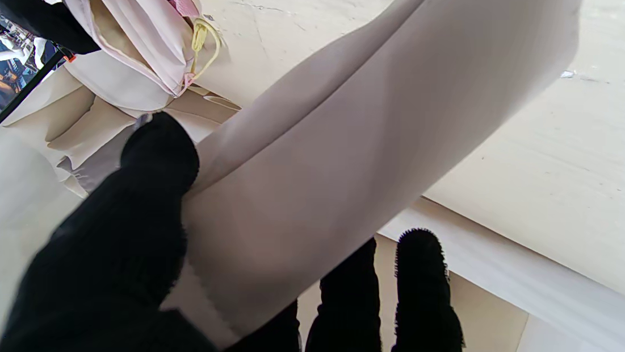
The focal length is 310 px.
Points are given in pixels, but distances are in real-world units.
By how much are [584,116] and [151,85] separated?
0.85m

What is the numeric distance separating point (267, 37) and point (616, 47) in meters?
0.29

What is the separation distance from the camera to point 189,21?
1.336ft

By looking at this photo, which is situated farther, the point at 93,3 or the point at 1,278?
the point at 1,278

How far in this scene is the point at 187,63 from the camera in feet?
1.43

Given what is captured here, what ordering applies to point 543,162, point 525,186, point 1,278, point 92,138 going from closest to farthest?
point 543,162 < point 525,186 < point 1,278 < point 92,138

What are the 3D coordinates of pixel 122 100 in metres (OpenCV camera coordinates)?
(-0.518, -0.204, 0.790)

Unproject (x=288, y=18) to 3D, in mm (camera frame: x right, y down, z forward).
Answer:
(-24, -150, 296)

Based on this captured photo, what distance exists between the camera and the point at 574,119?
0.717ft

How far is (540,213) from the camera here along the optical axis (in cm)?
34.5

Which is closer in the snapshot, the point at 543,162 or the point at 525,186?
the point at 543,162

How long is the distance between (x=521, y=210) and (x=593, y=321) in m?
0.17

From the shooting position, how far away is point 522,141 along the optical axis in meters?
0.27

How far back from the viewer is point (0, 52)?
2.33 metres

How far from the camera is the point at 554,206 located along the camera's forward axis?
1.041 feet

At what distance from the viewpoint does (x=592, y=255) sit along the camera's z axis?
1.172 ft

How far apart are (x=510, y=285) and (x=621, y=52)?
13.44 inches

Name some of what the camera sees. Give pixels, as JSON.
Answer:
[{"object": "pouch", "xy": [360, 136]}]
